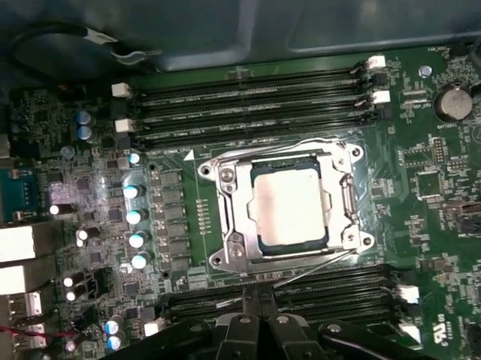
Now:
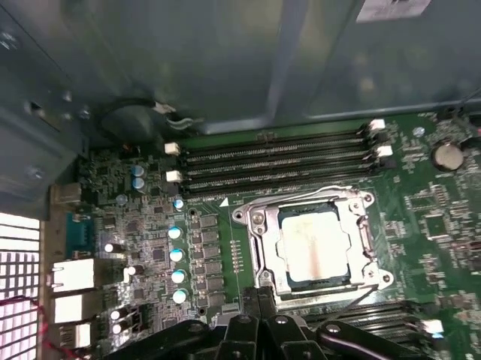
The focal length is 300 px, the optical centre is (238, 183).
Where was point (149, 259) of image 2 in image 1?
[104, 220]
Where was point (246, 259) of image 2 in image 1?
[214, 220]
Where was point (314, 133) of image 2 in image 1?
[299, 72]
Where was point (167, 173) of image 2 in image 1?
[117, 122]
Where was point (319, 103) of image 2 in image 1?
[305, 33]
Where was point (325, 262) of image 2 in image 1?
[300, 224]
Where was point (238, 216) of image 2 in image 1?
[205, 171]
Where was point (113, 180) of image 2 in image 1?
[56, 128]
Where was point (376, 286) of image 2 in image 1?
[355, 249]
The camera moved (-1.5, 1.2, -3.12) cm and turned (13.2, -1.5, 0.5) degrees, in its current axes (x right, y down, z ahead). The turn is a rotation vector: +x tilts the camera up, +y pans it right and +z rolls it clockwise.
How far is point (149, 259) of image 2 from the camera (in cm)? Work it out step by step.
Same point in image 1: (104, 220)
Lens distortion: small
Without the rotation = (104, 220) rotated by (-13.2, 1.5, -0.5) degrees = (107, 294)
Disparity in x = 107 - 149 = -42 px
Pixels from centre = 107 - 238 = -131 px
Depth = (focal length · move right - pixels from centre · move ahead) / disparity = (300 · (-1.5) - (-131) · (-3.12)) / (-42) = (-450 - 408.72) / (-42) = -858.72 / (-42) = 20.4 cm
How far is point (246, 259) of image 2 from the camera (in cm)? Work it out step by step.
Same point in image 1: (214, 220)
Lens distortion: small
Without the rotation = (214, 220) rotated by (-13.2, 1.5, -0.5) degrees = (221, 294)
Disparity in y = 294 - 259 = 35 px
Pixels from centre = 294 - 183 = 111 px
Depth = (focal length · move down - pixels from centre · move ahead) / disparity = (300 · 1.2 - 111 · (-3.12)) / 35 = (360 - (-346.32)) / 35 = 706.32 / 35 = 20.2 cm
